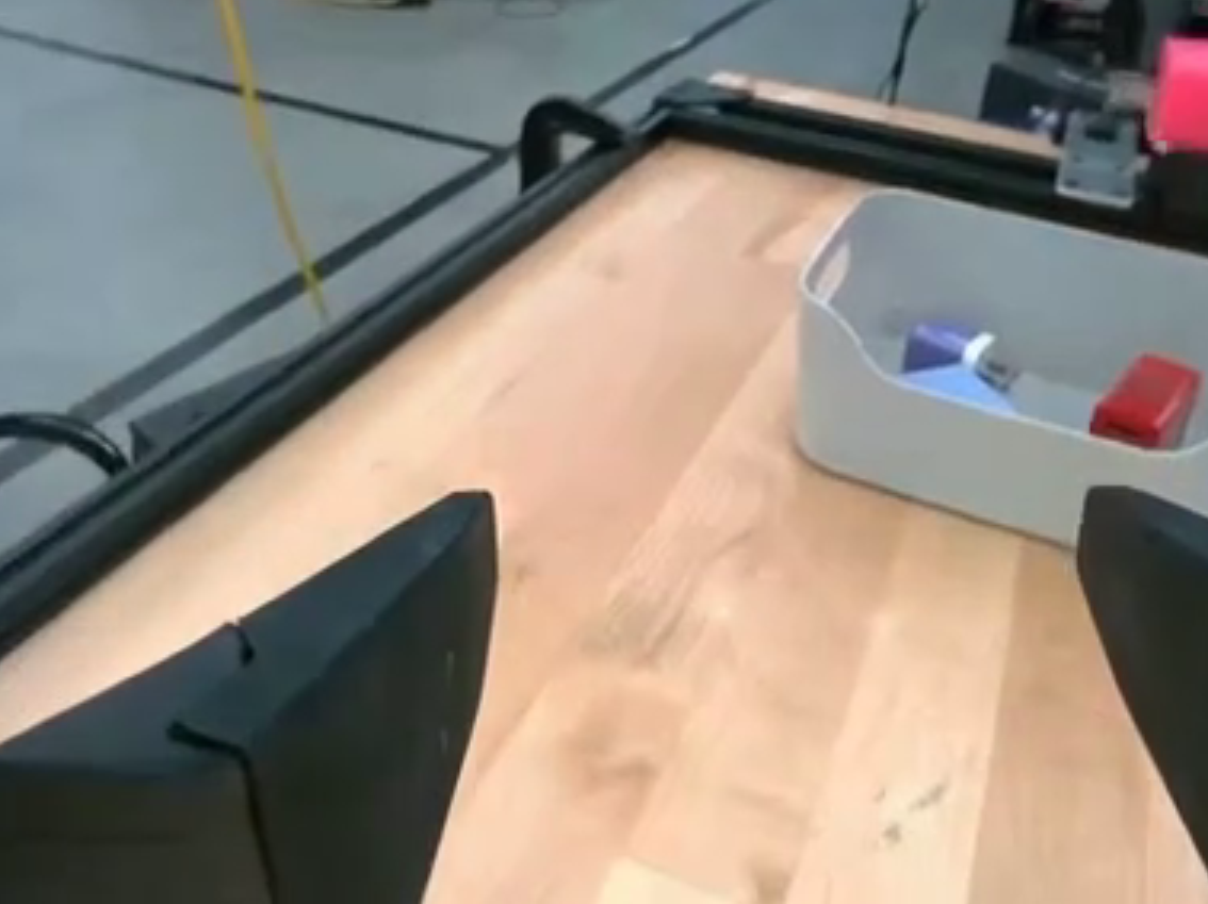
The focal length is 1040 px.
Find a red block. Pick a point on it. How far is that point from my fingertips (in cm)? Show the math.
Where the fingertips would meet: pixel (785, 523), depth ~ 11.0 cm
Red block: pixel (1145, 407), depth ~ 42.6 cm
Ahead = object depth - fingertip depth = 42.6 - 11.0 = 31.6 cm
Right of the fingertips ~ 17.8 cm
Down from the fingertips ~ 0.8 cm
Straight-line distance = sqrt(ahead**2 + right**2 + down**2) = sqrt(31.6**2 + 17.8**2 + 0.8**2) = 36.3 cm
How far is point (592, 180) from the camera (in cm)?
67.5
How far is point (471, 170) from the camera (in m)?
2.768
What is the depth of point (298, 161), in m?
2.745
